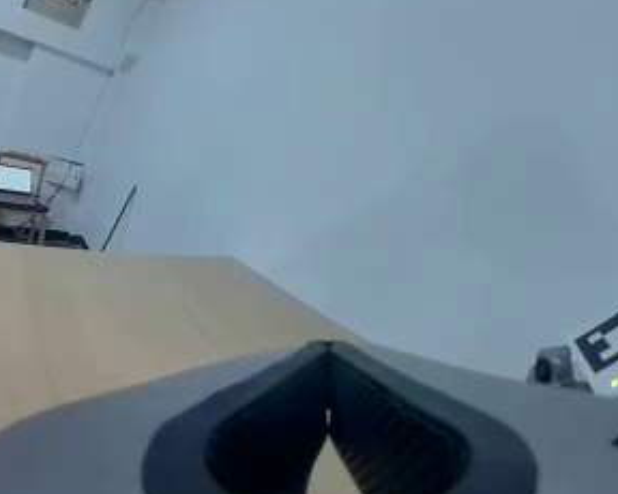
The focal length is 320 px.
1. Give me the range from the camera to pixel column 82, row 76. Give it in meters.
1.985 m
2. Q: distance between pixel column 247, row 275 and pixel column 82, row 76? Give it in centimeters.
226.0 cm
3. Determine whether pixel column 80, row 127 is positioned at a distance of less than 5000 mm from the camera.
yes
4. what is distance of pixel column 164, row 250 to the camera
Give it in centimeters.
154.5 cm
